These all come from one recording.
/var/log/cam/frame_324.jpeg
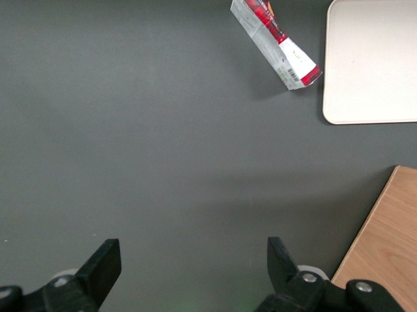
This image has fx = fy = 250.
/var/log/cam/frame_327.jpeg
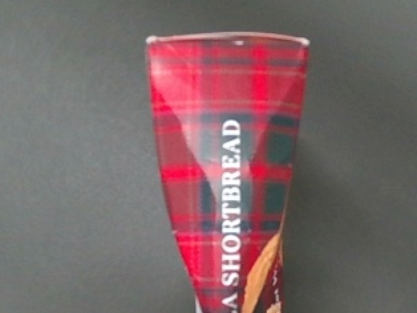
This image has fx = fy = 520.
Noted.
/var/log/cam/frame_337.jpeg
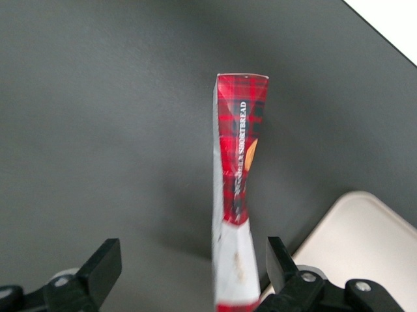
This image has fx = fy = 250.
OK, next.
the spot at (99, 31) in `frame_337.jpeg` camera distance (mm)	286
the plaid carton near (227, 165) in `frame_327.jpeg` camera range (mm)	133
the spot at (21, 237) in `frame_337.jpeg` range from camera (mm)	304
